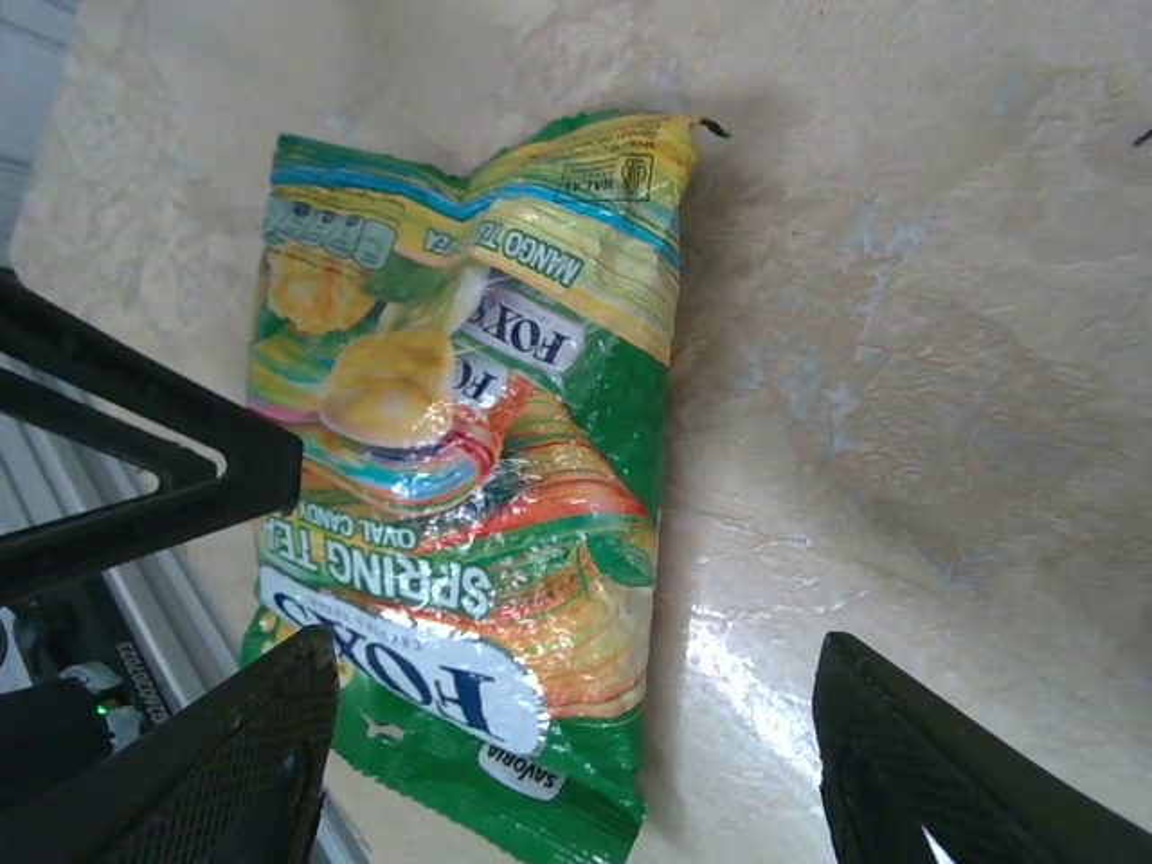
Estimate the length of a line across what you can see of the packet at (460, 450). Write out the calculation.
Physical span ≈ 15.9 cm
Endpoints: (421, 802), (494, 158)
Span in the image = √((494 − 421)² + (802 − 158)²) = 648 px
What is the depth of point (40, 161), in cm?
35.7
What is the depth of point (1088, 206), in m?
0.118
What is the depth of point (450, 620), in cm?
15.5
